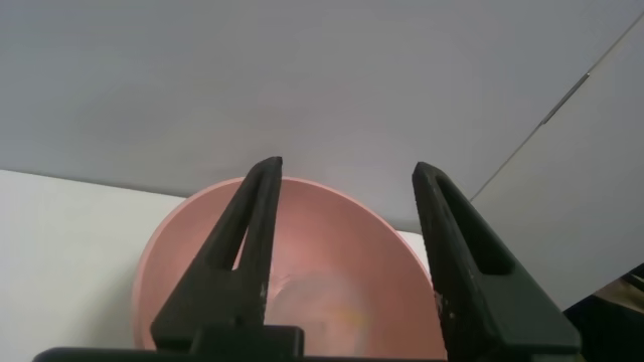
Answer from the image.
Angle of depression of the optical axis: 38 deg
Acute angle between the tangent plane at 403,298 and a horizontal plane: 70 deg
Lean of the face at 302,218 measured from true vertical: 19 deg
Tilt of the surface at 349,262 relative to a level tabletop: 58 deg
